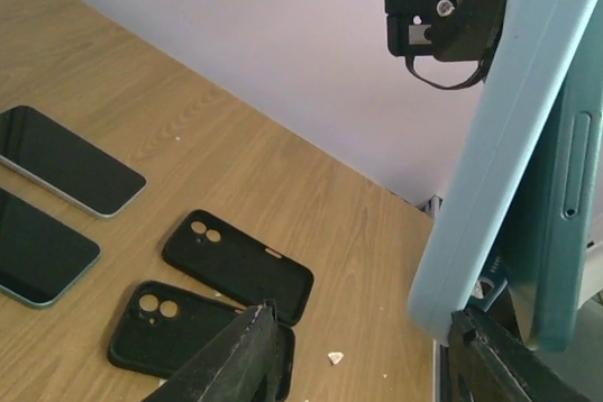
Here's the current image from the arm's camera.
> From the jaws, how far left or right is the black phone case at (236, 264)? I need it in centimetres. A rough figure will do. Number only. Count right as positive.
-12
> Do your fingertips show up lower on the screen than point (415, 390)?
no
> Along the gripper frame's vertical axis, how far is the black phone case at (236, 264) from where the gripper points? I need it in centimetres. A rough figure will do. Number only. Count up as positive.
-20
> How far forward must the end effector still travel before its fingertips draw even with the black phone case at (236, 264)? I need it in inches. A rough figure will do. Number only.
12
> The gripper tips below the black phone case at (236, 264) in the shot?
yes
